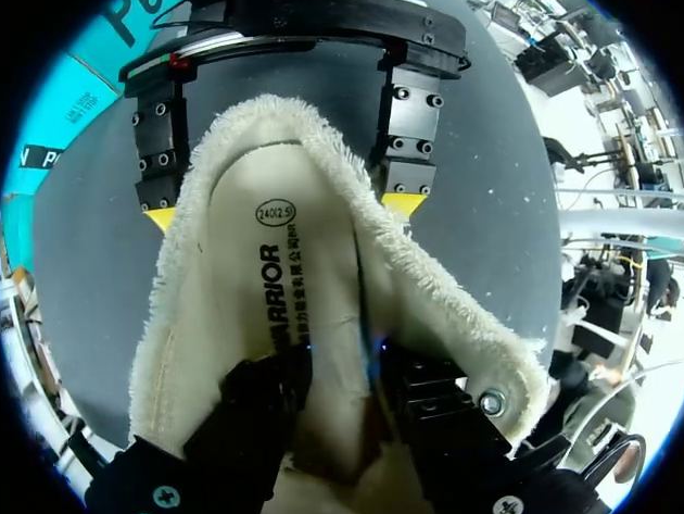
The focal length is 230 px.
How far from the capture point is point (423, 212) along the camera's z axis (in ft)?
0.423

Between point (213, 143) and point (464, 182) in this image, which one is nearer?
point (213, 143)

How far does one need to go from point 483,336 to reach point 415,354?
3.2cm

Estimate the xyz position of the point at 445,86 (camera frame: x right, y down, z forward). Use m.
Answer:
(0.079, -0.133, 0.128)

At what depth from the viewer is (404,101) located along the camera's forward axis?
0.070m

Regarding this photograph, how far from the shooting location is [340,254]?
0.334 ft

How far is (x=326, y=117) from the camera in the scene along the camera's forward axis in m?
0.116

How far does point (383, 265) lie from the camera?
8.6cm

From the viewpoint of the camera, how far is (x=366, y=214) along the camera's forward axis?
0.253ft

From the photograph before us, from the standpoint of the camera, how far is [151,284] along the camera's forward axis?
10.5 centimetres

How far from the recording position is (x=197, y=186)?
0.067 meters

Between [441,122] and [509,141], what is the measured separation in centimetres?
7.7

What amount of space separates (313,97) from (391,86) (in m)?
0.067

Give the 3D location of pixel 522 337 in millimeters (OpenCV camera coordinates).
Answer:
(168, 74, 155)

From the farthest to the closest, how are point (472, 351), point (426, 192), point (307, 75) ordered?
point (307, 75)
point (426, 192)
point (472, 351)

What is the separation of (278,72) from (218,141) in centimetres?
8.6

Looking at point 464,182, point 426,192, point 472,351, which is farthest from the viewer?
point 464,182

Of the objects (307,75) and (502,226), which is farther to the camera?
(502,226)

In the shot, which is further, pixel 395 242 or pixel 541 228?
pixel 541 228

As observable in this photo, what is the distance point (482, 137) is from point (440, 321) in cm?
14.9

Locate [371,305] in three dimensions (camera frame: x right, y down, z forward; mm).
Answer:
(14, 22, 102)

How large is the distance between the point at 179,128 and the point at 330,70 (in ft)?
0.340

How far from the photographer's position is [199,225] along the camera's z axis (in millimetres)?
68
